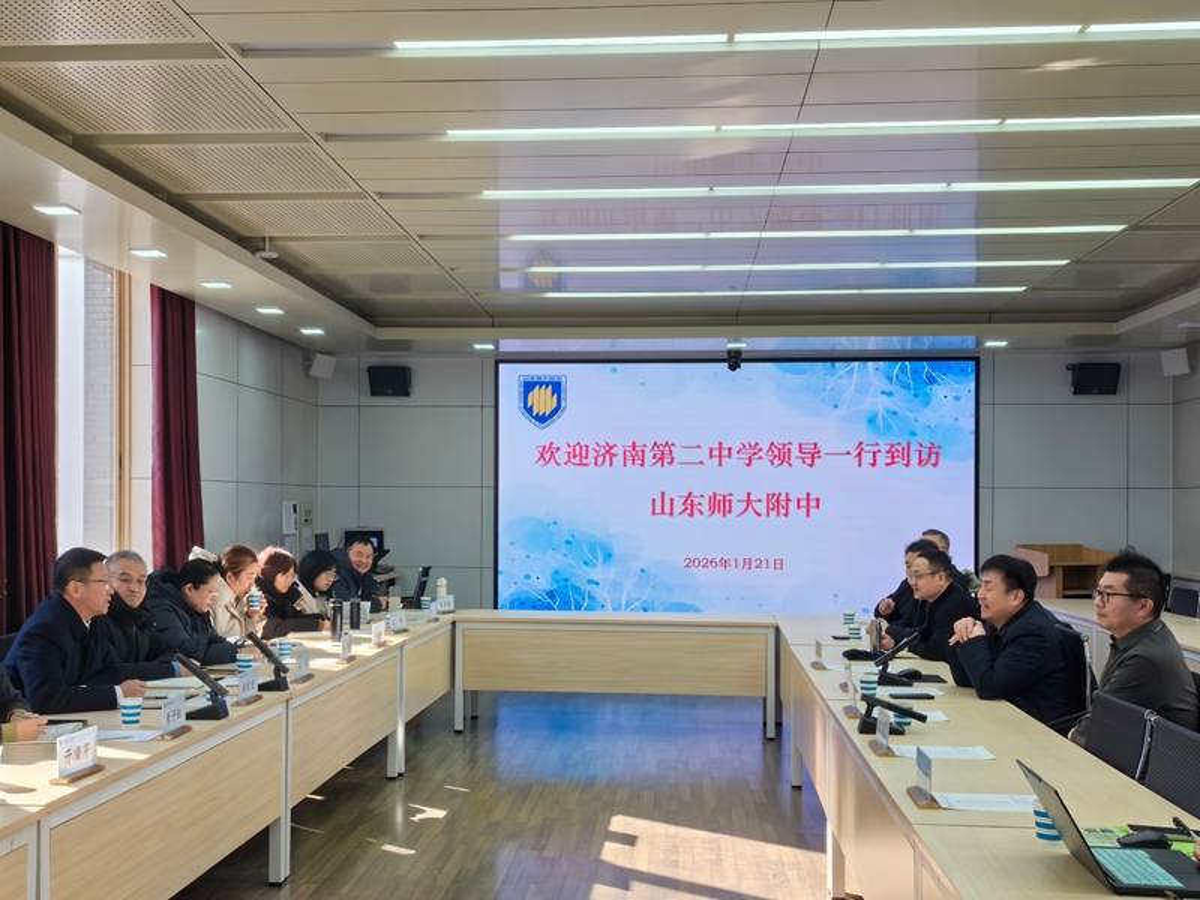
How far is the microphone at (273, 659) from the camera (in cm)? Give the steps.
Edge pixels: (252, 631), (265, 691)
Real size across the line of sight ≈ 25.4 cm
Apparent size = √((265 − 252)² + (691 − 631)²) = 61 px
Focal length ≈ 1000 px
Distance from the camera = focal length × real size ÷ apparent size = 1000 × 25.4 ÷ 61 = 416.4 cm
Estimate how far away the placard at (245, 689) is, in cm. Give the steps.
Edge pixels: (247, 669), (247, 704)
Real size across the line of sight ≈ 13.9 cm
Apparent size = 704 − 669 = 35 px
Distance from the camera = focal length × real size ÷ apparent size = 1000 × 13.9 ÷ 35 = 397.1 cm
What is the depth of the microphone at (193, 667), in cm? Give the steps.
Edge pixels: (184, 654), (196, 719)
Real size across the line of sight ≈ 24.1 cm
Apparent size = √((196 − 184)² + (719 − 654)²) = 66 px
Distance from the camera = focal length × real size ÷ apparent size = 1000 × 24.1 ÷ 66 = 365.2 cm
